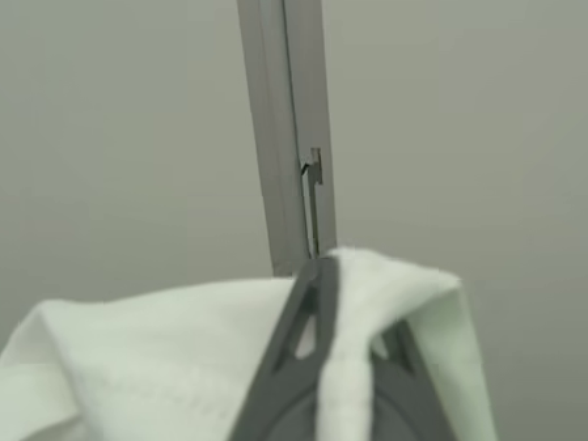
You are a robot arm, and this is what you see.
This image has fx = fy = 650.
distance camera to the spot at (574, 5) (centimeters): 47.3
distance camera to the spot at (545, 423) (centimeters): 63.4
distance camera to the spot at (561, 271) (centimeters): 56.2
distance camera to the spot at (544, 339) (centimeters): 59.4
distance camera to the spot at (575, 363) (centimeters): 59.7
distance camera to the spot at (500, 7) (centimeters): 48.8
